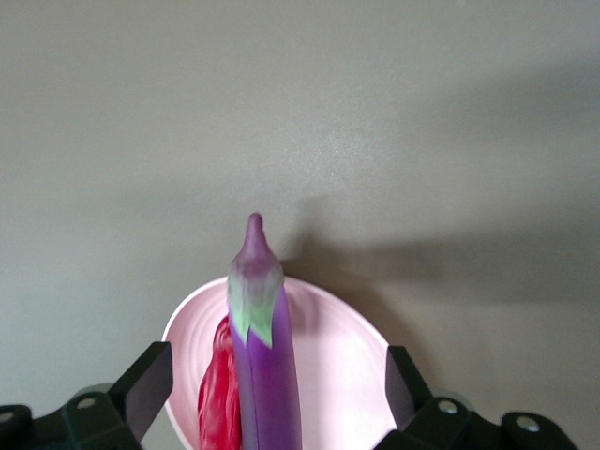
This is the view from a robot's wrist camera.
> Looking at this frame, how far are the fingertips from the pink plate @ 338,347?
A. 0.067 meters
B. 0.094 meters
B
> How far are the fingers' ends from the red chili pepper @ 219,419?
A. 0.115 meters
B. 0.333 meters
C. 0.566 meters
D. 0.196 meters
A
